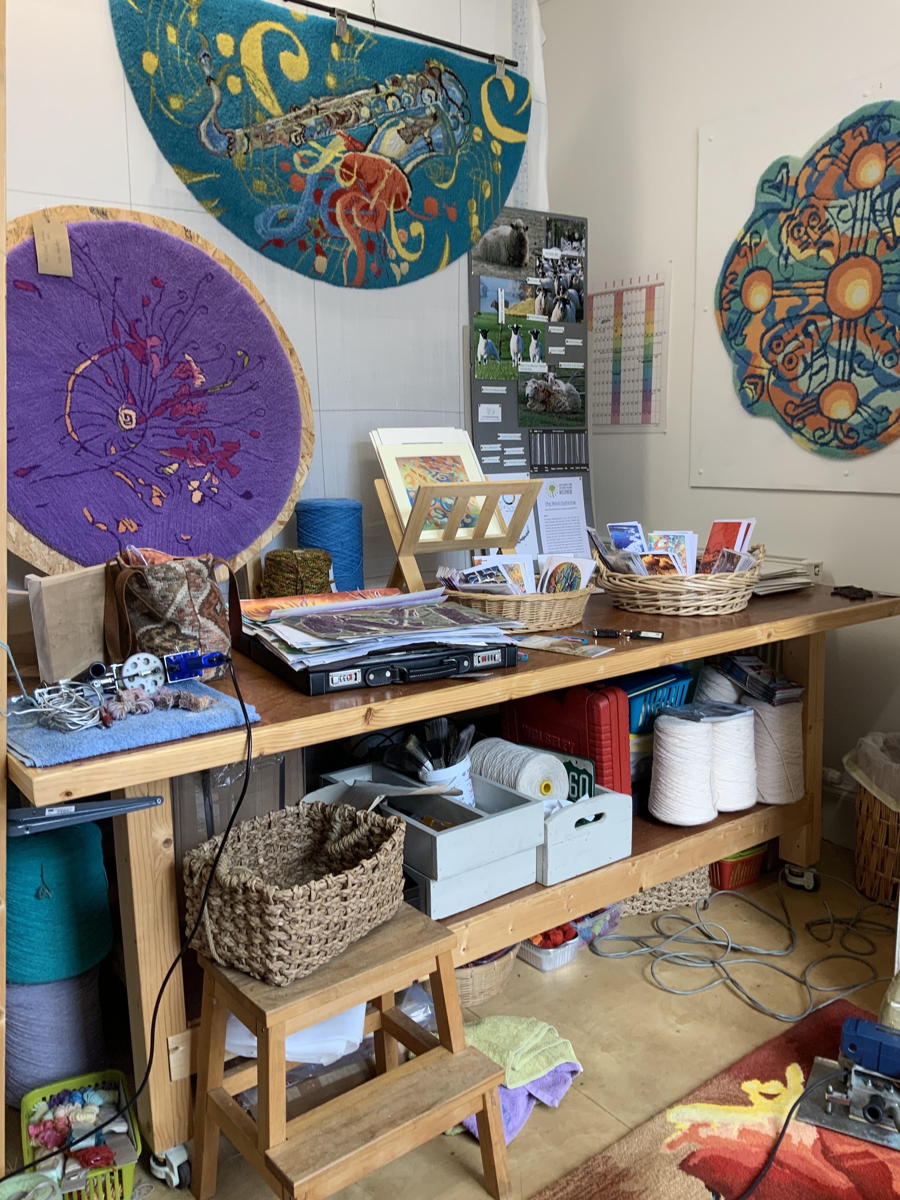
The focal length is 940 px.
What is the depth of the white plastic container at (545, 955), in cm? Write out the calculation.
Endpoints: (518, 953), (578, 948)
Actual size ≈ 13.2 cm
Apparent size = √((578 − 518)² + (953 − 948)²) = 60 px
Distance = focal length × actual size ÷ apparent size = 940 × 13.2 ÷ 60 = 206.8 cm
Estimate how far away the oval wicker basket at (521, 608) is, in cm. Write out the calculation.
Endpoints: (448, 595), (594, 588)
Actual size ≈ 29.7 cm
Apparent size = √((594 − 448)² + (595 − 588)²) = 146 px
Distance = focal length × actual size ÷ apparent size = 940 × 29.7 ÷ 146 = 191.2 cm
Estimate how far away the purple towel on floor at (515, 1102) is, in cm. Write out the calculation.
Endpoints: (475, 1138), (575, 1062)
Actual size ≈ 21.6 cm
Apparent size = √((575 − 475)² + (1138 − 1062)²) = 126 px
Distance = focal length × actual size ÷ apparent size = 940 × 21.6 ÷ 126 = 161.1 cm
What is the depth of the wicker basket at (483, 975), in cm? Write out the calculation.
Endpoints: (518, 944), (462, 1006)
Actual size ≈ 16.8 cm
Apparent size = √((518 − 462)² + (1006 − 944)²) = 84 px
Distance = focal length × actual size ÷ apparent size = 940 × 16.8 ÷ 84 = 188.0 cm
